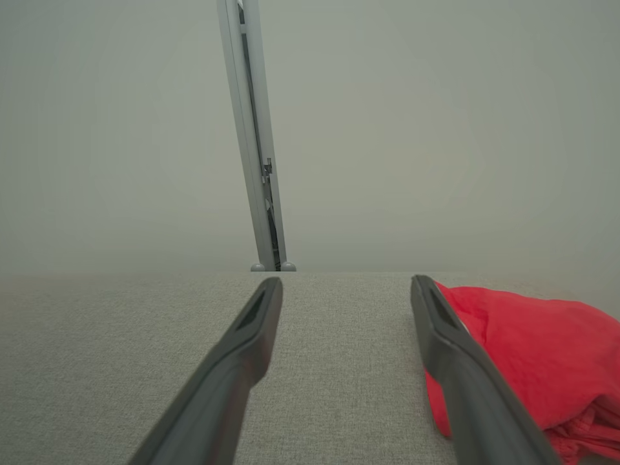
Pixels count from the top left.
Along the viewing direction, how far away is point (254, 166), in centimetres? 74.7 centimetres
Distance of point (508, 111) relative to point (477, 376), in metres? 0.704 metres
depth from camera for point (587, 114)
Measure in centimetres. 57.7 centimetres
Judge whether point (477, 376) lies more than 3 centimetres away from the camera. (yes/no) yes
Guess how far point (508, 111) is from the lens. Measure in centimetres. 60.8 centimetres
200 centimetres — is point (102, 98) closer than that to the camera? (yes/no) yes
